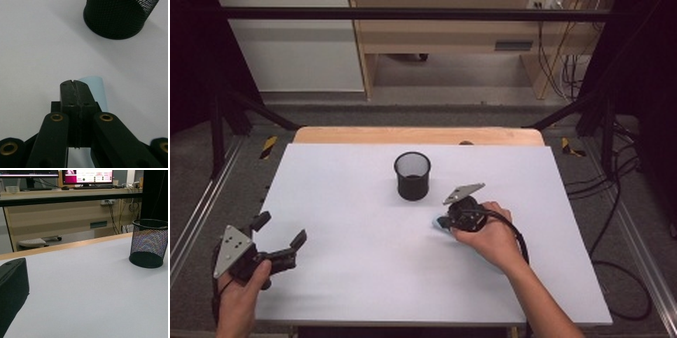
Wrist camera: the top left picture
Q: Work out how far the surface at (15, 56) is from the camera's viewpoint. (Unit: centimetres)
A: About 17.7 cm.
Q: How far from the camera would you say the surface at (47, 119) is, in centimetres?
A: About 6.8 cm.
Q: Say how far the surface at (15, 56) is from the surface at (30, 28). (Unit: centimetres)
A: About 4.7 cm.
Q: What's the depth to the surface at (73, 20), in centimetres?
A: About 21.0 cm.
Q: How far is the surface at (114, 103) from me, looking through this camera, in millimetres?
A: About 169 mm.
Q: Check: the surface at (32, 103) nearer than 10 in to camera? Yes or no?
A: Yes.
